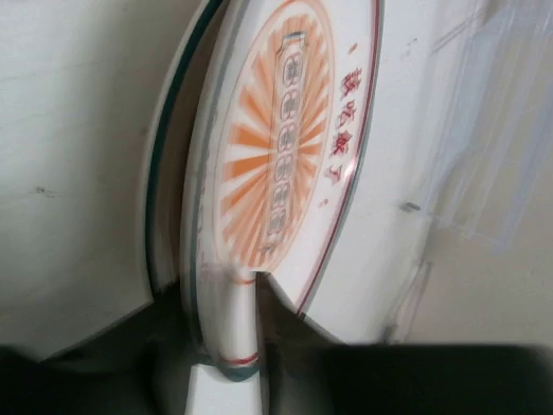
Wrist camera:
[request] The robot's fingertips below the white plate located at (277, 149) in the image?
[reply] Yes
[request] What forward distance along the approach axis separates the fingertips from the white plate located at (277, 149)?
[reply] 0.038 m
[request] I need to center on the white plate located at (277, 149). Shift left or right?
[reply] Right
